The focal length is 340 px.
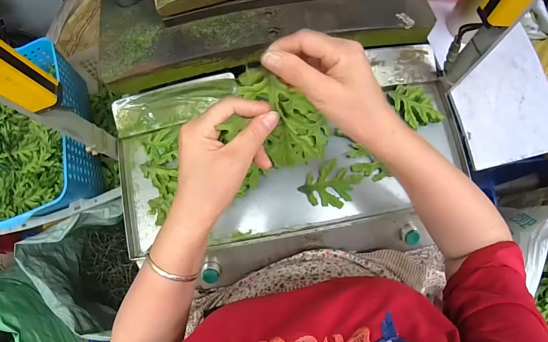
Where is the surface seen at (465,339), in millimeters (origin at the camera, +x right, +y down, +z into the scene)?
(164, 133, 219)

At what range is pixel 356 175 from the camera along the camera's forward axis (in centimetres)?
47.0

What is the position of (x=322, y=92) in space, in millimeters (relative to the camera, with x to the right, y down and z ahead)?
(37, -59, 248)

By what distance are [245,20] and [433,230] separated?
336 millimetres

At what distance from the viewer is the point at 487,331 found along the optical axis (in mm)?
206

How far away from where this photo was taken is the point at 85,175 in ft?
1.908

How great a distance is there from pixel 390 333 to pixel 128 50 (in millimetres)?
446

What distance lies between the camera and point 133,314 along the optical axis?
0.967 ft

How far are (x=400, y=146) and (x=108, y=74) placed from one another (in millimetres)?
362

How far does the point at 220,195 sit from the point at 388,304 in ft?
0.559

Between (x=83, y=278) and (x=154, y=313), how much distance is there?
631 millimetres

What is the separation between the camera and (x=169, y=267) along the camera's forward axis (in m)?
0.286

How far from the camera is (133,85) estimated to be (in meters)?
0.415

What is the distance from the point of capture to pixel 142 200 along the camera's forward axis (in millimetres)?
473

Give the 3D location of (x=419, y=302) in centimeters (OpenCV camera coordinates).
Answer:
(13.0, 11.1, 25.7)

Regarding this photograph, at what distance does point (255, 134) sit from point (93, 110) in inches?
24.82

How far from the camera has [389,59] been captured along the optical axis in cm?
47.7

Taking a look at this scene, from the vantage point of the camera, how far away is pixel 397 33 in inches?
16.25
